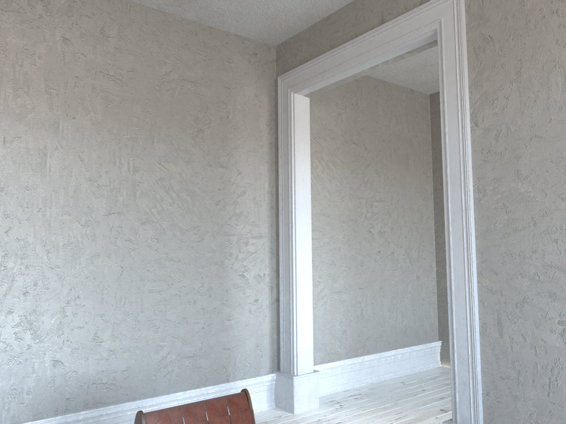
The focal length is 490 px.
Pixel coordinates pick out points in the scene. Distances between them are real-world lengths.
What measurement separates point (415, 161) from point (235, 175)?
2.50m

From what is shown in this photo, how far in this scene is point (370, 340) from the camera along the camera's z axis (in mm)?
5099

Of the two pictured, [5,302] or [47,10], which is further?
[47,10]

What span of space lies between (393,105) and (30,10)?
3709 mm

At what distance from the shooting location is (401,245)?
5.51 meters

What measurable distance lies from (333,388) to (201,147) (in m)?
2.61

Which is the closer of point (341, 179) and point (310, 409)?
point (310, 409)

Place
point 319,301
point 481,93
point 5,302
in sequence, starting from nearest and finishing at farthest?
point 481,93 < point 5,302 < point 319,301

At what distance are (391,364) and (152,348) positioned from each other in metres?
2.70

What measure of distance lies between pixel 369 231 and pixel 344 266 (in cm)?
53

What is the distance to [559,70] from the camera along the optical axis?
2511 mm

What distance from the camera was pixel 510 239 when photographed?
268 centimetres

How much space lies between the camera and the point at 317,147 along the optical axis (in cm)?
488

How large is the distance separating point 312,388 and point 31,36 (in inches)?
136

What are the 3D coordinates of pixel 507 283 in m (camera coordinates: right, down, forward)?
(1.25, 0.40, 2.69)

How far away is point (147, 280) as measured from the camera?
148 inches

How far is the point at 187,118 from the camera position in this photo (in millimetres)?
4053

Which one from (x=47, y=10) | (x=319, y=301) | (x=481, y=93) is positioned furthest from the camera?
(x=319, y=301)

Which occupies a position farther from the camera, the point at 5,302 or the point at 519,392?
the point at 5,302

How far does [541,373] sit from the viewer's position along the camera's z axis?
2.51 meters

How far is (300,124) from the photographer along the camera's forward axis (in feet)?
14.4

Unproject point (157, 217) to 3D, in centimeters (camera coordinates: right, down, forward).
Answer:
(-97, 4, 384)

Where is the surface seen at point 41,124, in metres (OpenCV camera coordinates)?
(-1.64, -0.60, 3.41)
